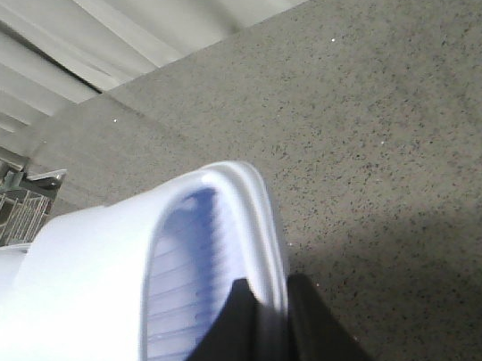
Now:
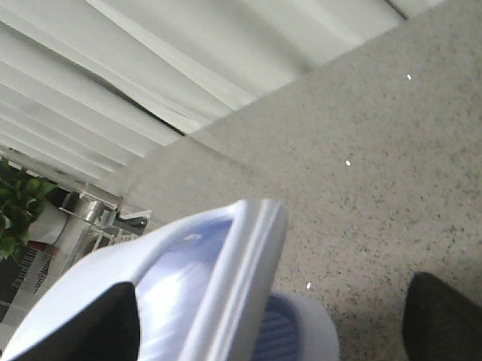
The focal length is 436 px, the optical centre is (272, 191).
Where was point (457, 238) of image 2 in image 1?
[372, 173]
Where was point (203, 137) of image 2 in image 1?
[121, 95]
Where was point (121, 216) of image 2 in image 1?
[29, 177]
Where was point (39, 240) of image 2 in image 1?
out of view
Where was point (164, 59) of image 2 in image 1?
[87, 7]
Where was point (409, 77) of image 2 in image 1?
[333, 40]
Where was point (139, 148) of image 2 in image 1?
[48, 106]
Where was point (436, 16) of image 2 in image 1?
out of view
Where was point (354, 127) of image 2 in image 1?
[283, 84]
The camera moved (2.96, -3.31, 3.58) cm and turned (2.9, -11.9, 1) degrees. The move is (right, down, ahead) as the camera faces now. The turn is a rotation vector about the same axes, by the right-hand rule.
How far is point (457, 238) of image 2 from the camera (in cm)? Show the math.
Match in image 1: (372, 173)
Lens distortion: small
Without the rotation = (372, 173) rotated by (-2.9, 11.9, -1) degrees = (473, 192)
Disparity in y = 192 - 238 = -46 px
Pixels from centre = 192 - 191 = 1 px
Depth = (focal length * move down - pixels from centre * move ahead) / disparity = (436 * (-3.31) - 1 * 3.58) / (-46) = (-1443.16 - 3.58) / (-46) = -1446.74 / (-46) = 31.5 cm
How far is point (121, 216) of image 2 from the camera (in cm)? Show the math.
Match in image 1: (29, 177)
Lens distortion: small
Without the rotation = (29, 177) rotated by (-2.9, 11.9, -1) degrees = (137, 203)
Disparity in x = 137 - 121 = 16 px
Pixels from centre = 137 - 272 = -135 px
Depth = (focal length * move right - pixels from centre * move ahead) / disparity = (436 * 2.96 - (-135) * 3.58) / 16 = (1290.56 - (-483.3)) / 16 = 1773.86 / 16 = 110.9 cm
